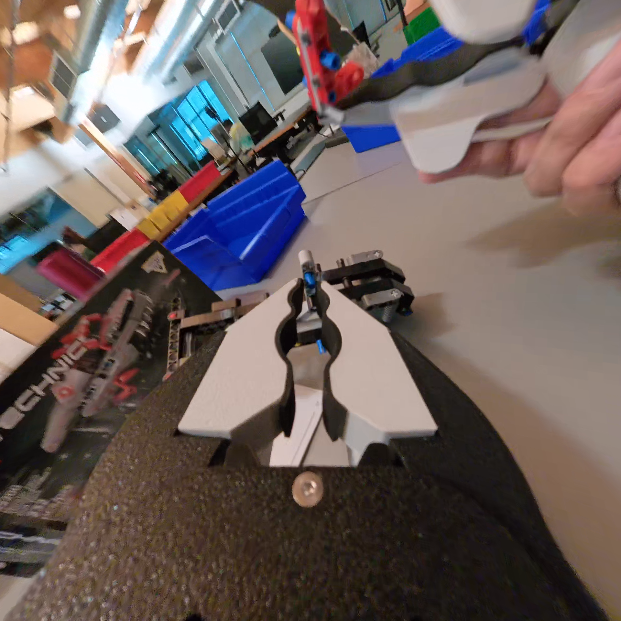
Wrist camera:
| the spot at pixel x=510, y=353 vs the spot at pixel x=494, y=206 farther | the spot at pixel x=494, y=206 |
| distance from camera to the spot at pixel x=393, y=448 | 6.1 cm |
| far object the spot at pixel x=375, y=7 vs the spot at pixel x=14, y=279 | the spot at pixel x=375, y=7 |
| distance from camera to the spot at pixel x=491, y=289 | 18.3 cm |
